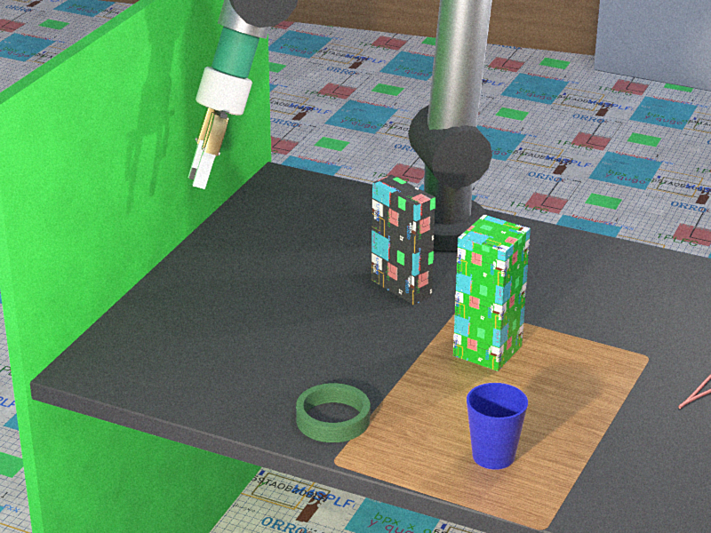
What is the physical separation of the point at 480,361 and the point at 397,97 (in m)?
2.204

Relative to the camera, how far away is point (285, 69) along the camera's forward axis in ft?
14.496

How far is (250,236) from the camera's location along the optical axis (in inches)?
96.06

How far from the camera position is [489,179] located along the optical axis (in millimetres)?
3874

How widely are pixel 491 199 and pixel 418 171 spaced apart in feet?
0.719

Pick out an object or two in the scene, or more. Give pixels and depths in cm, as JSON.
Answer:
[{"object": "cup", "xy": [495, 423], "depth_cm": 190.9}]

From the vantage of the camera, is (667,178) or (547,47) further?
(547,47)

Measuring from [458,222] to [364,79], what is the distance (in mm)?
2013

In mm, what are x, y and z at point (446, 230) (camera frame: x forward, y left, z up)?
(2389, -136, 54)

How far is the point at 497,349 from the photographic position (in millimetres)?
2119

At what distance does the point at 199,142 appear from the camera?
228.2 centimetres

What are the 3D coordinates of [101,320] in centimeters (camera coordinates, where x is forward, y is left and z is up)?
(224.0, 35.6, -7.5)

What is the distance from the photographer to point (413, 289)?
2.262 m

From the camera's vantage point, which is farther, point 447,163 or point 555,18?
point 555,18

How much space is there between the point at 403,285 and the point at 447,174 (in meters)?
0.185

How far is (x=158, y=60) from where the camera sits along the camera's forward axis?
2.239 metres

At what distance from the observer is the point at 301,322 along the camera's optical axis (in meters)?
2.238

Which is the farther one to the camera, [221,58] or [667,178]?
[667,178]
